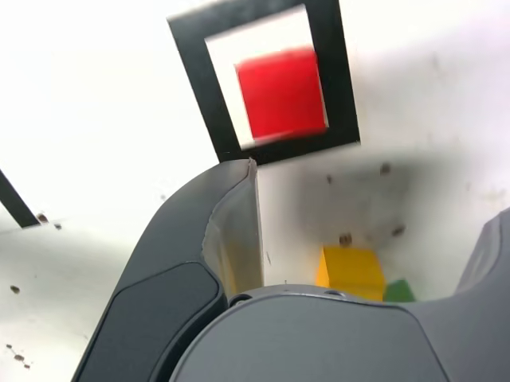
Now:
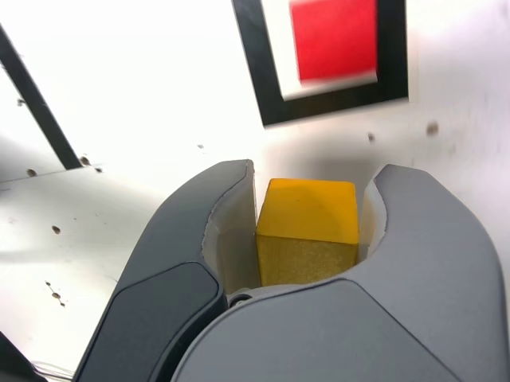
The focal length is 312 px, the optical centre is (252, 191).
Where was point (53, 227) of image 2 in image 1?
[12, 287]
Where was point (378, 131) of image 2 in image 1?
[335, 173]
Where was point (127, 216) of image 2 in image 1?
[92, 270]
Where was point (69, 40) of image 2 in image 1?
[17, 102]
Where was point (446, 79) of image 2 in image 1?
[392, 124]
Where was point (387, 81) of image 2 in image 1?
[339, 127]
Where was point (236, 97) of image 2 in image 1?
[194, 149]
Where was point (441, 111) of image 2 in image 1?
[391, 152]
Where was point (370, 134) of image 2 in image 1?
[328, 176]
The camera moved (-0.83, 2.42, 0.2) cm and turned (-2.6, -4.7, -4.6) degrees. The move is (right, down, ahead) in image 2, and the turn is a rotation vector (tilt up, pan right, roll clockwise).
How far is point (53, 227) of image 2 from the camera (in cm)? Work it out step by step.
Same point in image 1: (12, 287)
Lens distortion: small
With the camera's turn undone = (12, 287) rotated by (2.6, 4.7, 4.6) degrees = (47, 250)
Shift in y = 250 − 227 = 23 px
Pixels from centre = 250 − 191 = 59 px
Depth = (focal length × move down − pixels from centre × move ahead) ÷ shift = (312 × 2.42 − 59 × 0.2) ÷ 23 = (755.04 − 11.8) ÷ 23 = 743.24 ÷ 23 = 32.3 cm
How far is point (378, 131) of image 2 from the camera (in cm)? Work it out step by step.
Same point in image 1: (335, 173)
Lens distortion: small
With the camera's turn undone = (335, 173) rotated by (2.6, 4.7, 4.6) degrees = (365, 166)
Shift in y = 166 − 131 = 35 px
Pixels from centre = 166 − 191 = -25 px
Depth = (focal length × move down − pixels from centre × move ahead) ÷ shift = (312 × 2.42 − (-25) × 0.2) ÷ 35 = (755.04 − (-5)) ÷ 35 = 760.04 ÷ 35 = 21.7 cm
